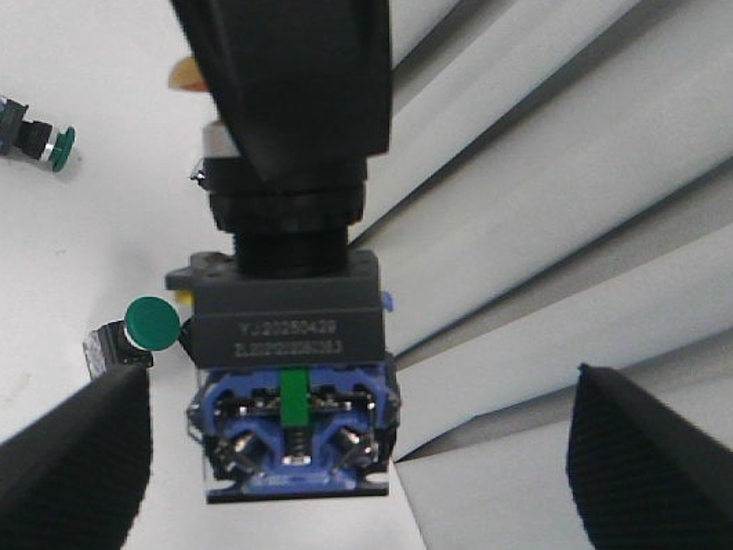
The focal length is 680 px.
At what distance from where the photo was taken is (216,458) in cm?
13.1

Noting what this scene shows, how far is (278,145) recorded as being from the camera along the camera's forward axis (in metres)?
0.102

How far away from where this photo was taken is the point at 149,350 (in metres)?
0.450

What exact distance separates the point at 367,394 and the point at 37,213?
471 millimetres

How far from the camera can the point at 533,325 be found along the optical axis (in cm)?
51.6

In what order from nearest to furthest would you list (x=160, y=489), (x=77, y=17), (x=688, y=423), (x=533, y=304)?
1. (x=688, y=423)
2. (x=160, y=489)
3. (x=533, y=304)
4. (x=77, y=17)

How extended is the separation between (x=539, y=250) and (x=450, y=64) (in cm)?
16.3

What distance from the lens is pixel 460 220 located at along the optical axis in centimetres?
56.1

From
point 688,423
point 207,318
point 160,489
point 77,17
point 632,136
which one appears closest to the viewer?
point 688,423

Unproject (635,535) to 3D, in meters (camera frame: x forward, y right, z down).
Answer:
(0.097, 0.037, 0.036)

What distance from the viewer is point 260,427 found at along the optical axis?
0.422ft

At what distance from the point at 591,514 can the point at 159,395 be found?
18.09 inches

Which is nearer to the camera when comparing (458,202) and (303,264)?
(303,264)

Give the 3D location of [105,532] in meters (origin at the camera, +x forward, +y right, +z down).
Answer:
(0.099, -0.037, 0.037)

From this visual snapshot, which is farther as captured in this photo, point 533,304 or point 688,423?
point 533,304

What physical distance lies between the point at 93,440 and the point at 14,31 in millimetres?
594

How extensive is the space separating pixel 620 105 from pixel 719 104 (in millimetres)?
65

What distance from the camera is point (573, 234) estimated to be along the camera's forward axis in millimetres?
496

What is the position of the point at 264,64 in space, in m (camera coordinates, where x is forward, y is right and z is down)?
(0.094, -0.014, -0.029)

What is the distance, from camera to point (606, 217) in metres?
0.479

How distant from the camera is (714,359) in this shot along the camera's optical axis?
469 millimetres

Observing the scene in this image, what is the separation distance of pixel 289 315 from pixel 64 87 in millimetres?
550

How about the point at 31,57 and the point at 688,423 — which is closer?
the point at 688,423
